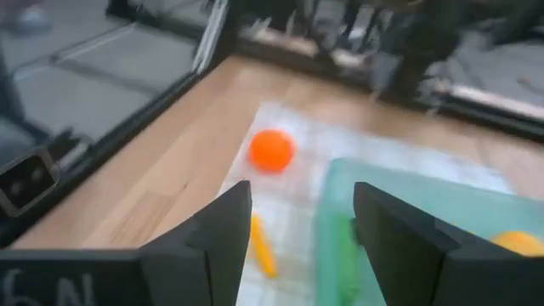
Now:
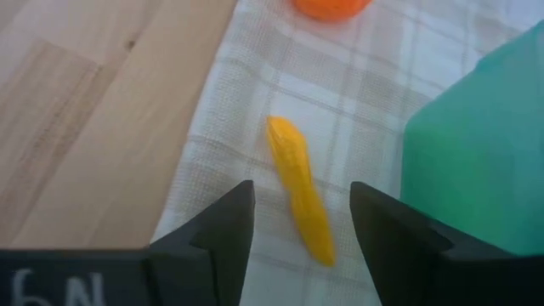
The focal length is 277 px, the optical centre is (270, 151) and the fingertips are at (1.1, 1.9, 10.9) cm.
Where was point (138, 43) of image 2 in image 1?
[188, 185]
